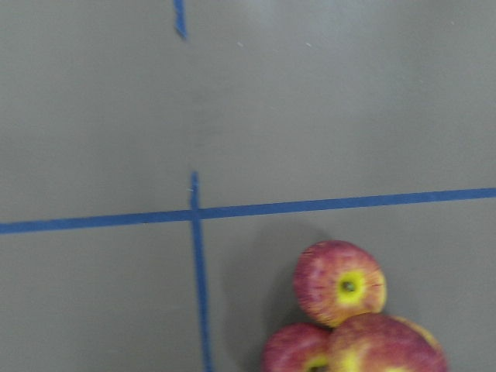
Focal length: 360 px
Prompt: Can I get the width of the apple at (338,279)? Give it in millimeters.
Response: Something like 67 mm.

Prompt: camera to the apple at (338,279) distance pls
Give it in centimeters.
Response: That's 27.0 cm.

